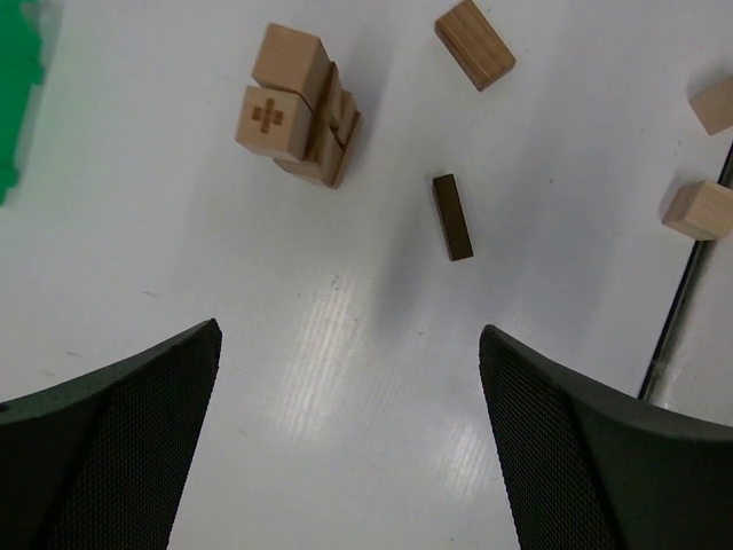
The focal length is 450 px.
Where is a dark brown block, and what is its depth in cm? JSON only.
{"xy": [443, 186], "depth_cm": 31.1}
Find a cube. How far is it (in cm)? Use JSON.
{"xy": [276, 117], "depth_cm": 23.0}
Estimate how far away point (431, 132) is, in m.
0.339
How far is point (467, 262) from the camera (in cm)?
33.7
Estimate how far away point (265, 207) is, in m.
0.355
